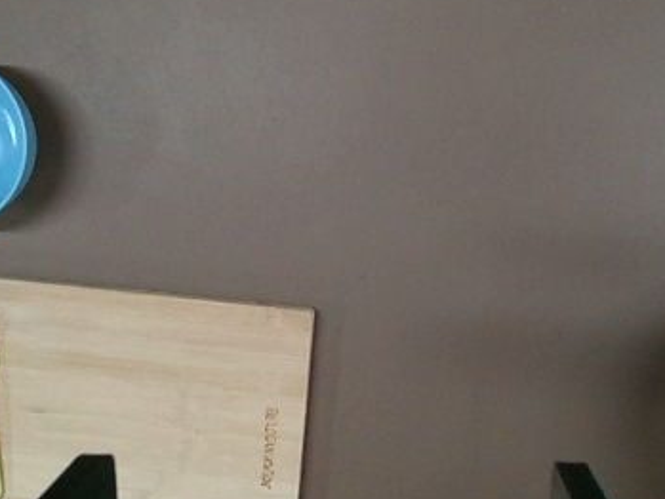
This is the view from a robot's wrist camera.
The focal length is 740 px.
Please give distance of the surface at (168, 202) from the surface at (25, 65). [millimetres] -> 160
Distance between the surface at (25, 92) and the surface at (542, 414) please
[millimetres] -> 498
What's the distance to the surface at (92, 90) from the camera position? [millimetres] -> 604
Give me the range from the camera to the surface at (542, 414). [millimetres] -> 605
